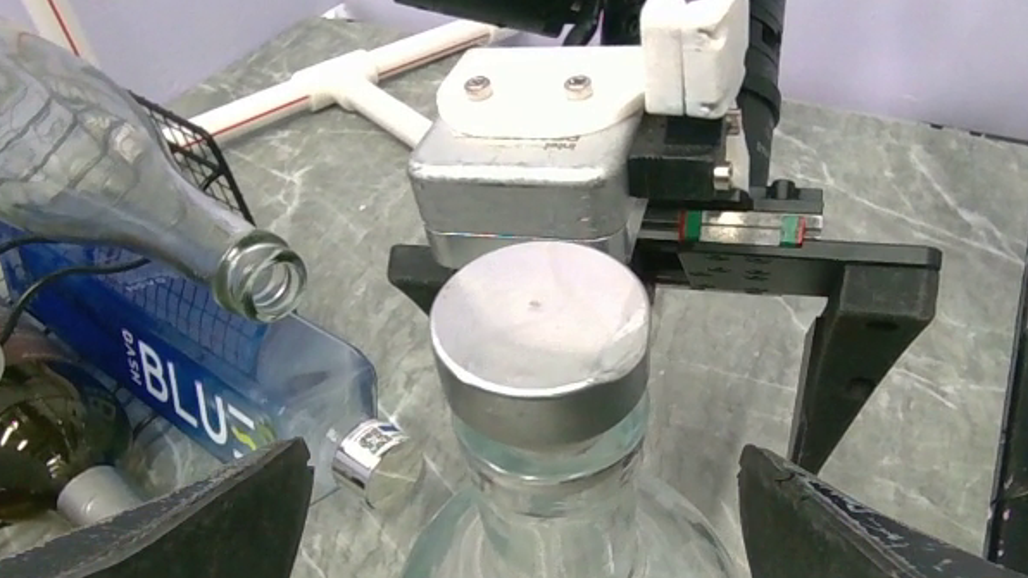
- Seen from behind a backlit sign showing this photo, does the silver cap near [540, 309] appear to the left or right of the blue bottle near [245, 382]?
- left
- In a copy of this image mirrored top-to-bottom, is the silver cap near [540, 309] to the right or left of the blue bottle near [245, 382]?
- right
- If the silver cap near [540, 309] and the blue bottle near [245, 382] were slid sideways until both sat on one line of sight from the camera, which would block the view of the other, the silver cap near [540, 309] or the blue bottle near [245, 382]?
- the silver cap
